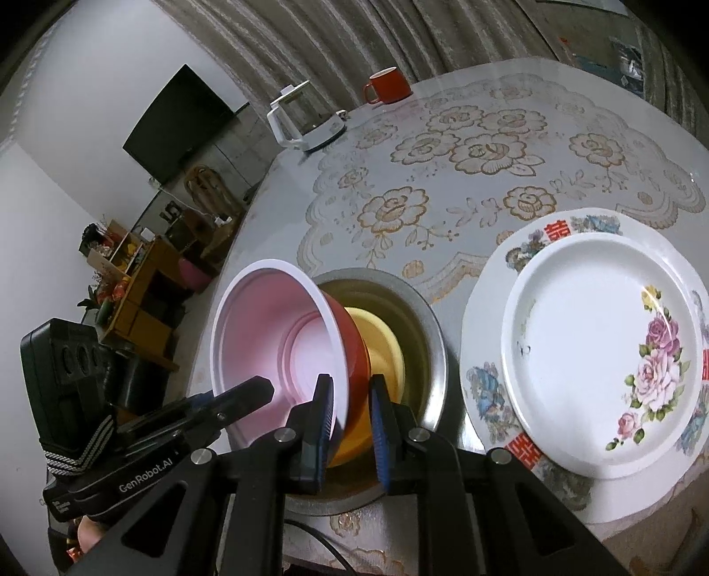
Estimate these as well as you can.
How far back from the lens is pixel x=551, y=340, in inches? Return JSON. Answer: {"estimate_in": 5.3}
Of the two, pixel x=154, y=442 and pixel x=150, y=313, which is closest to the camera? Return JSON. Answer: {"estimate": "pixel x=154, y=442"}
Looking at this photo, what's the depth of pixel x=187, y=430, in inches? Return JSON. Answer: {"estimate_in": 4.3}
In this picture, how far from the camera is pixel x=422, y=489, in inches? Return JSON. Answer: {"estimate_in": 2.2}
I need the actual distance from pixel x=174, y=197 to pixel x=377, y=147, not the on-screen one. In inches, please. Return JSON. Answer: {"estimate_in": 96.3}
